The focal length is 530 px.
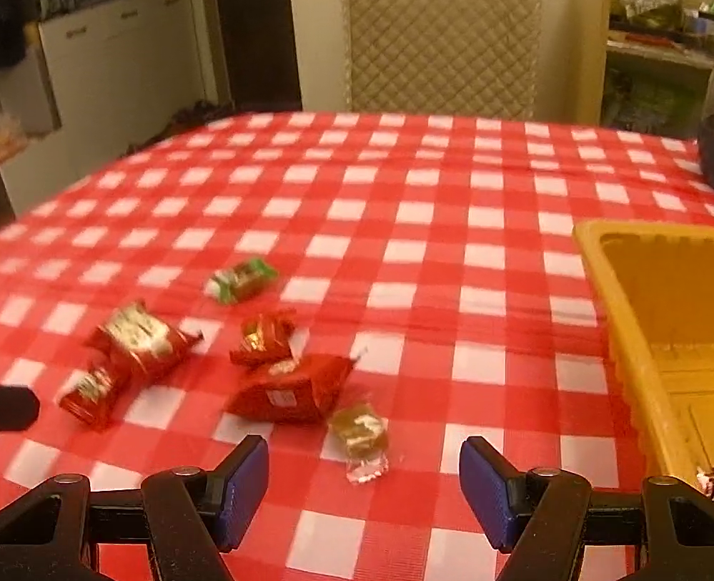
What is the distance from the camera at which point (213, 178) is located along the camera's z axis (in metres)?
0.496

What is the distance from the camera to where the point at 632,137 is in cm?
53.6

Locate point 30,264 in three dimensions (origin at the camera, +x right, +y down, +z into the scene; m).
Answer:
(-0.278, -0.025, 0.395)

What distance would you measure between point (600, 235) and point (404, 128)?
0.365 meters

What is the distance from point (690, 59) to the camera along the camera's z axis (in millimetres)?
789

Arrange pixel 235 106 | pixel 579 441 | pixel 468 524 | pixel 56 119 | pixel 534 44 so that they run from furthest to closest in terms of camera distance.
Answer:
pixel 235 106 > pixel 56 119 > pixel 534 44 > pixel 579 441 > pixel 468 524

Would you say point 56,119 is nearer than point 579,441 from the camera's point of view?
No

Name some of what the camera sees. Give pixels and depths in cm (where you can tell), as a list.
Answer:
- orange tray (637, 325)
- brown candy (361, 433): 23.3 cm

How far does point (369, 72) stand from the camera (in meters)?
1.112

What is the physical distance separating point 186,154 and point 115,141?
2.138 meters

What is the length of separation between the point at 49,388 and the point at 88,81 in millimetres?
2331

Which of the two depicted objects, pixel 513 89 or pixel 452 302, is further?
pixel 513 89

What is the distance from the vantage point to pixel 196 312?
0.326m

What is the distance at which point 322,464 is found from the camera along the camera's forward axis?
23.2 cm

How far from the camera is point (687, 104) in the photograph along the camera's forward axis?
1131 millimetres

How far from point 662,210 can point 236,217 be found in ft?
1.164

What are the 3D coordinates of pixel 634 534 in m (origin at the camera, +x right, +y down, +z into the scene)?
(0.048, 0.041, 0.076)

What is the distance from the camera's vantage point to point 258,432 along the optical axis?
0.814ft
